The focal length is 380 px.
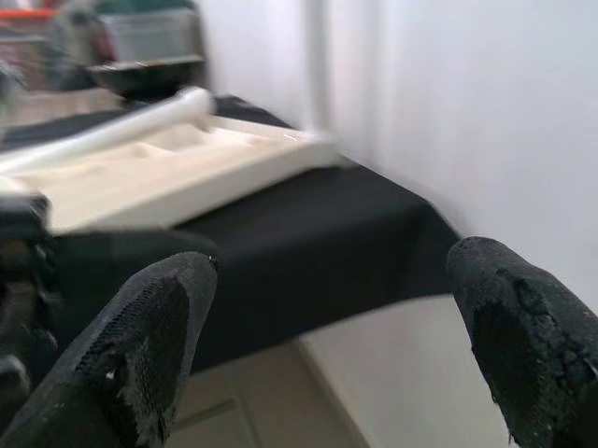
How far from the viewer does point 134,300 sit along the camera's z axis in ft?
0.23

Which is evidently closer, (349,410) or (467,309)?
(467,309)

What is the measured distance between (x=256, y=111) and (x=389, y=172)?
0.43 m

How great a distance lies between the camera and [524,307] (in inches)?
2.69

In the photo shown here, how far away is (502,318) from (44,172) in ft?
1.80

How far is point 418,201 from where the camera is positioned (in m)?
0.40

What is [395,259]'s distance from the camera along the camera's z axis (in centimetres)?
40.4

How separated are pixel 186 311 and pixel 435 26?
1.205ft

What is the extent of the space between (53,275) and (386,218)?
292 millimetres

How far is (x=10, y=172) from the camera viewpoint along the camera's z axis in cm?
46.4

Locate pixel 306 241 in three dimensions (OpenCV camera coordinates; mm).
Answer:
(7, 20, 364)

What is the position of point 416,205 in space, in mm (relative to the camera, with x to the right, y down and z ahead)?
(119, -15, 387)

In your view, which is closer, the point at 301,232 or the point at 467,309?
the point at 467,309

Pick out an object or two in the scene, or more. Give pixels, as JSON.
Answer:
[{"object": "white leg", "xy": [122, 126]}, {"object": "dark bowl", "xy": [145, 76]}]

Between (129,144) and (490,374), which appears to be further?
(129,144)

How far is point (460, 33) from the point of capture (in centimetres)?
32.6

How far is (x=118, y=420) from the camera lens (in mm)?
61

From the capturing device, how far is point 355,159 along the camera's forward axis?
52.0 centimetres
